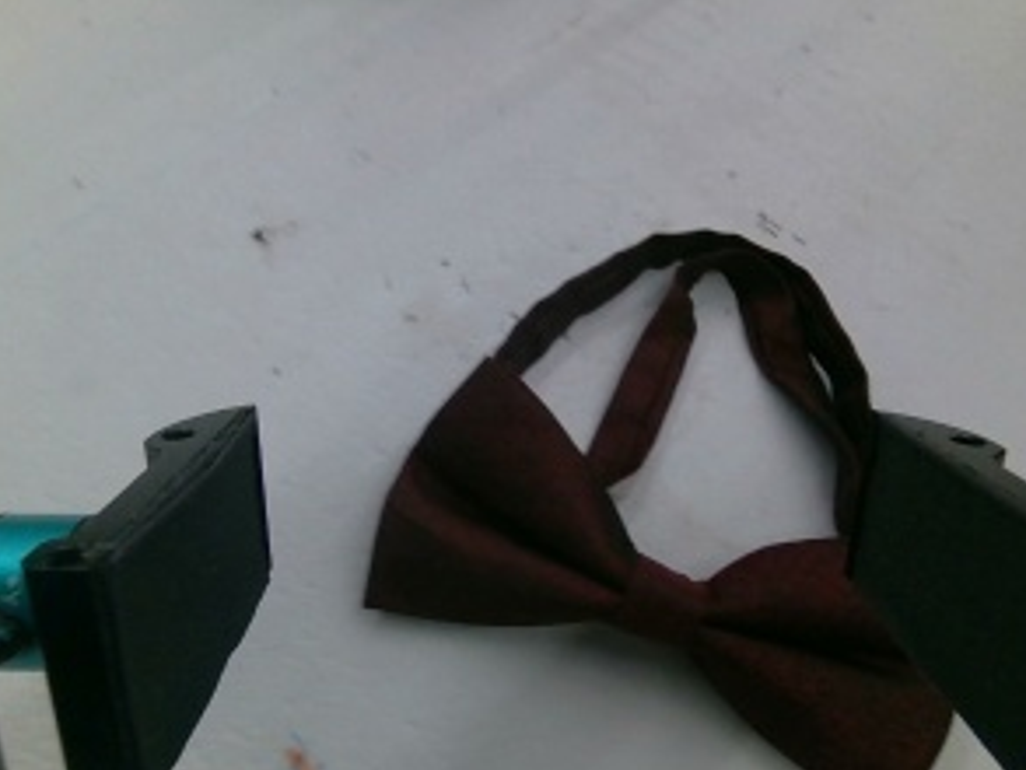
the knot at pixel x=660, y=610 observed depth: 15 cm.
